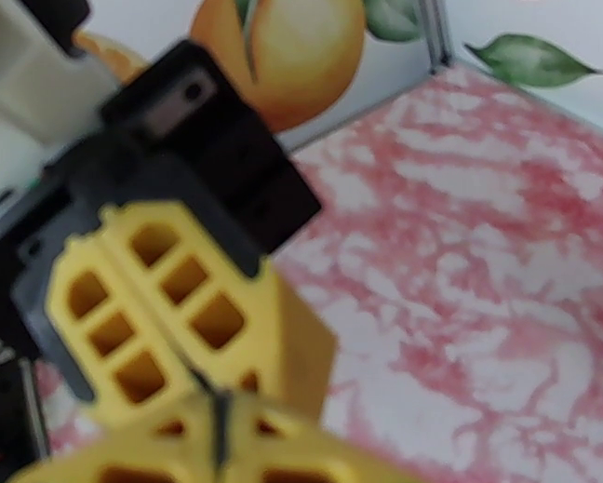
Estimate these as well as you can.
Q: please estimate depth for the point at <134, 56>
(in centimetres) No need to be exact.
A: It's roughly 75 centimetres from the lens.
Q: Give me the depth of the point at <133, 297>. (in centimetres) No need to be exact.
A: The point at <133, 297> sits about 13 centimetres away.
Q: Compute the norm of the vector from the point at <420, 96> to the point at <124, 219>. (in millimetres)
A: Around 774 millimetres.
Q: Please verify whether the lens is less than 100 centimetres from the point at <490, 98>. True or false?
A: true
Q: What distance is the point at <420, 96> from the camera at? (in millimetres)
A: 854 millimetres.
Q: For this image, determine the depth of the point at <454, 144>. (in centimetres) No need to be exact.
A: Maybe 75 centimetres.
